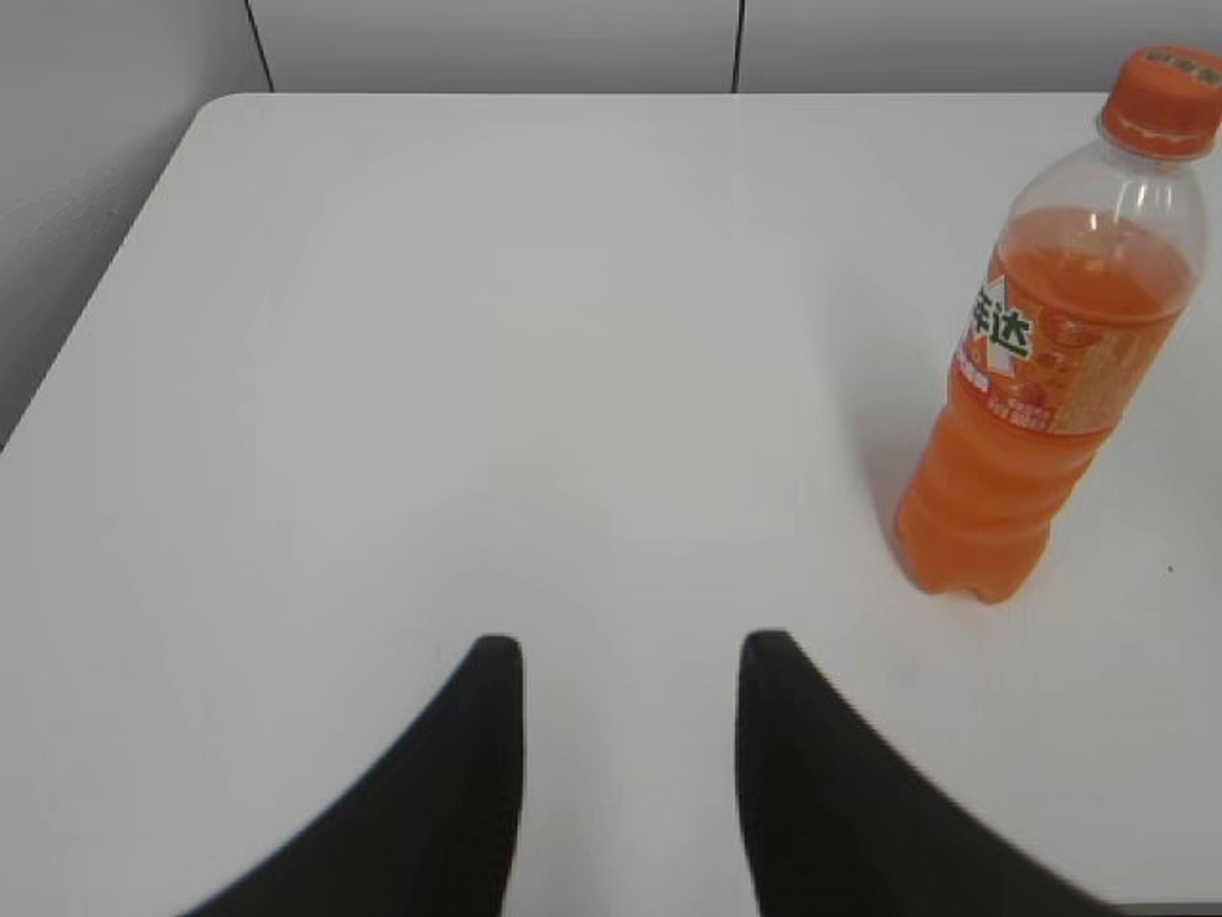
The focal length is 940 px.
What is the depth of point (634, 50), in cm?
75.8
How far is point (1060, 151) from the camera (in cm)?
62.4
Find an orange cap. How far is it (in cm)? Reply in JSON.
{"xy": [1165, 104], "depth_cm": 24.3}
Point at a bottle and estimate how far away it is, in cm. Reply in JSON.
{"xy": [1096, 262], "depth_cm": 27.5}
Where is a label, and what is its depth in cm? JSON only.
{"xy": [1083, 358], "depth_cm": 29.2}
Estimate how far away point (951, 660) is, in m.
0.381
